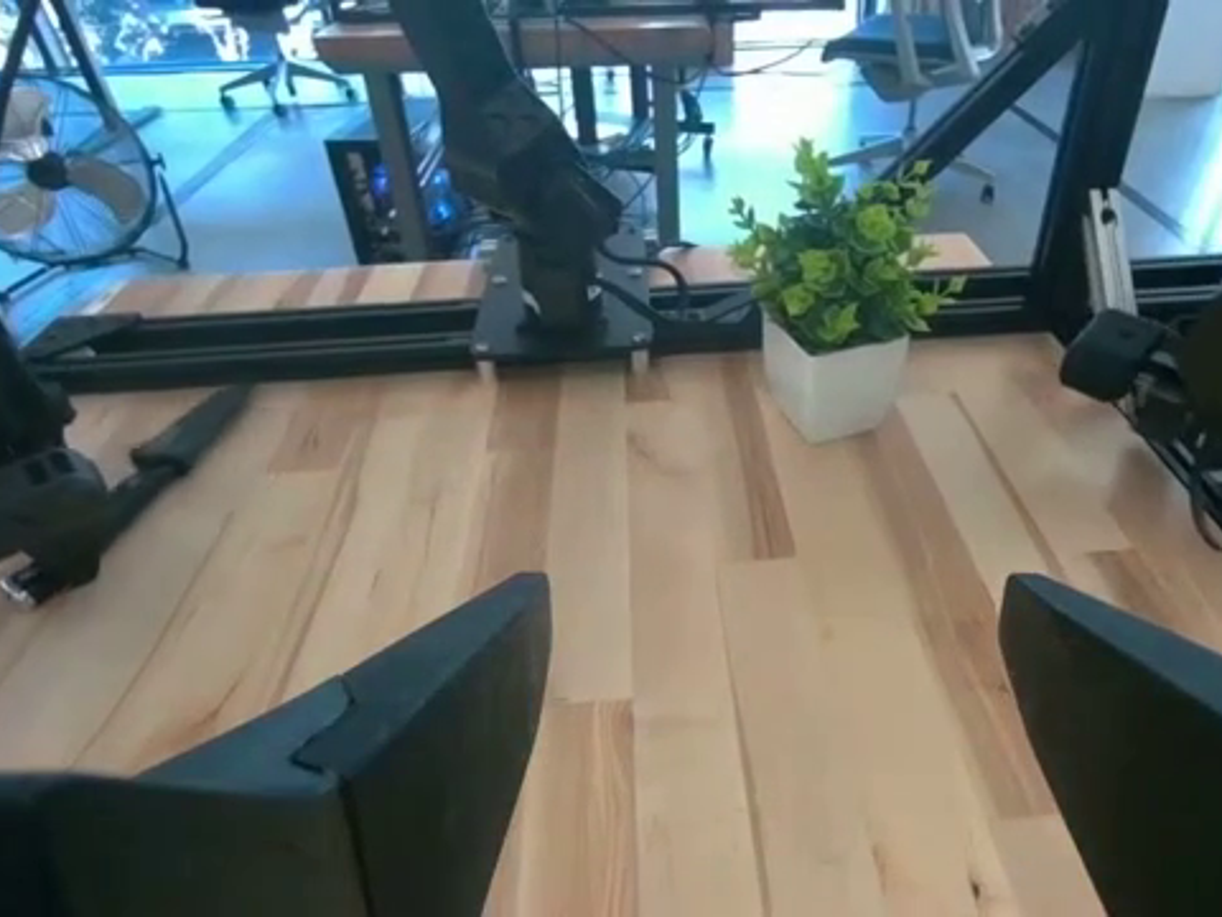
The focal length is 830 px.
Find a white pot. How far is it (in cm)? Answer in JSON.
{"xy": [838, 385], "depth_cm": 47.4}
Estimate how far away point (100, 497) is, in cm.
40.5
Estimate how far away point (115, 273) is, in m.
2.638
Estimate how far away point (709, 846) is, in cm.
30.8
